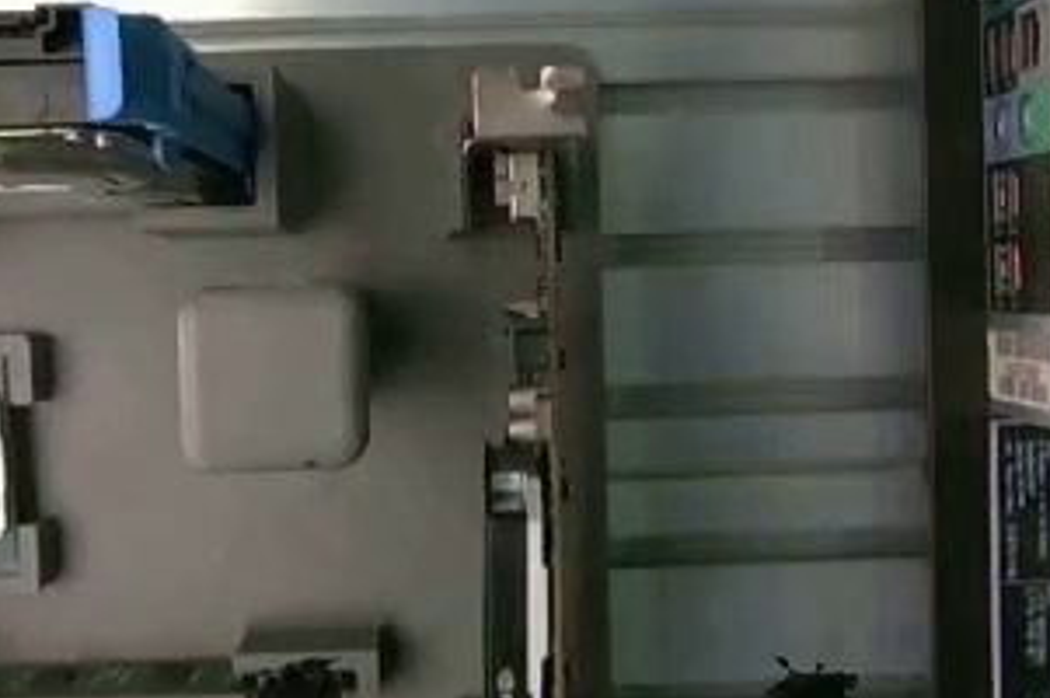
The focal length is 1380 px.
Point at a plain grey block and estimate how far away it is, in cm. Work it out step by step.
Location: (266, 357)
Edge pixels: (179, 378), (364, 378)
Span in pixels = 364 - 179 = 185 px
Actual span ≈ 2.9 cm
Distance from the camera = focal length * actual span / span in pixels = 1380 * 2.9 / 185 = 21.6 cm
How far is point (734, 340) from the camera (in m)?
0.363
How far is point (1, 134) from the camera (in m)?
0.205
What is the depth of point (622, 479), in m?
0.364
